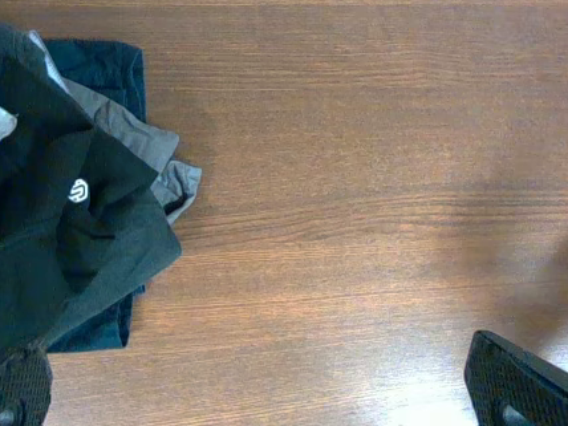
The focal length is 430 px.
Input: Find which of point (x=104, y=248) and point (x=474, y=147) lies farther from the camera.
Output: point (x=474, y=147)
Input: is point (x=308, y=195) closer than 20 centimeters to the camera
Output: No
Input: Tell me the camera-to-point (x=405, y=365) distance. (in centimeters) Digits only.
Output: 46
